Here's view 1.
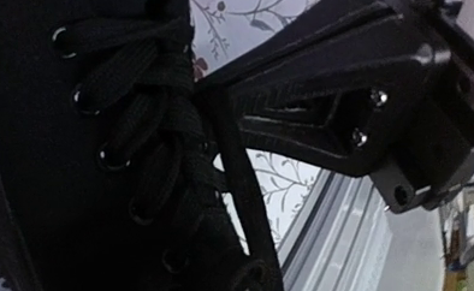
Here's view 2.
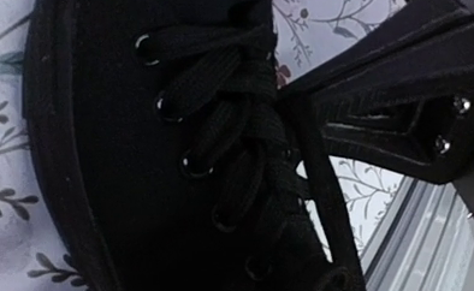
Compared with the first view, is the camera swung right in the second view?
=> no
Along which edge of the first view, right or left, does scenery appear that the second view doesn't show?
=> right
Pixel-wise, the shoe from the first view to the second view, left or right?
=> right
